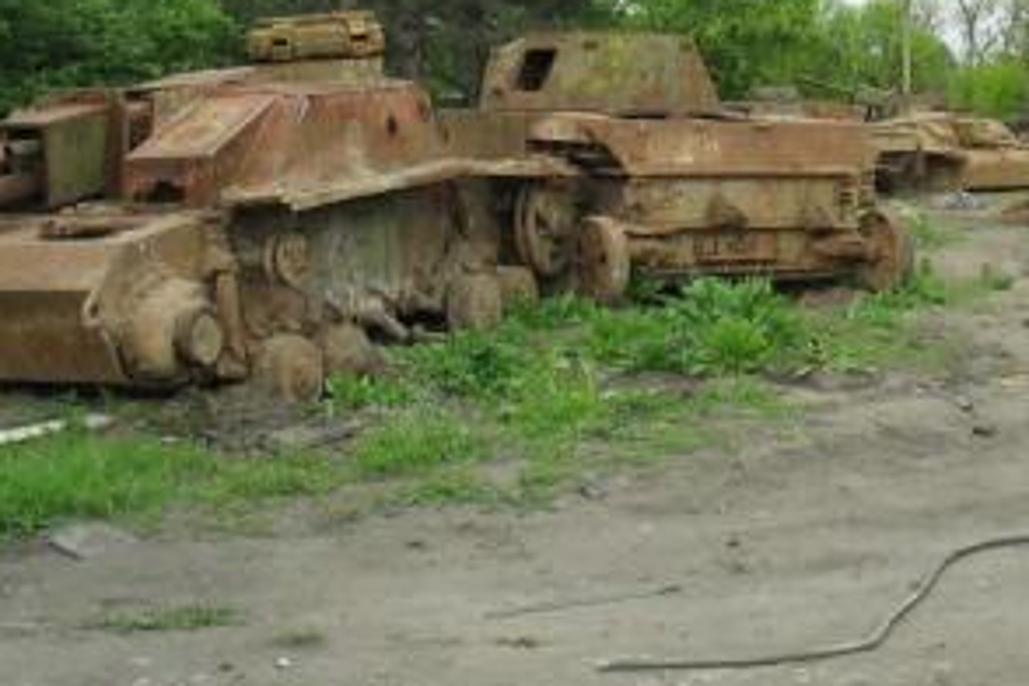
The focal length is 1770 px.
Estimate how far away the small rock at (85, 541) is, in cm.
715.4
